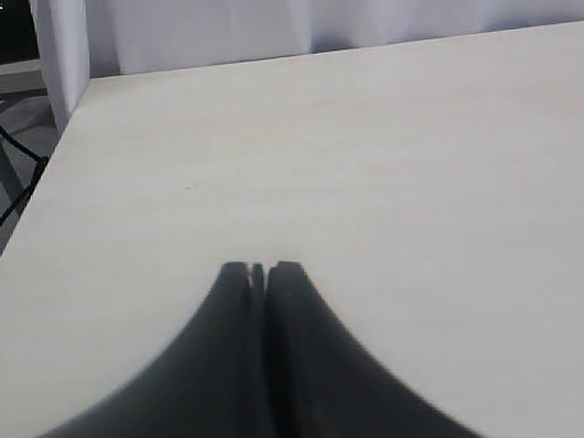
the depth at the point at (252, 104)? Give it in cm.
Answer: approximately 59.4 centimeters
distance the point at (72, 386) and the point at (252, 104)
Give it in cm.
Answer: approximately 32.6 centimeters
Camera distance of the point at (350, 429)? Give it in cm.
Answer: approximately 6.6 centimeters
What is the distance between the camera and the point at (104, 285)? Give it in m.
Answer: approximately 0.414 meters
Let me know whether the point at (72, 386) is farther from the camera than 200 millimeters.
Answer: yes
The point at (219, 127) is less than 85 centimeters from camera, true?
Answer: yes
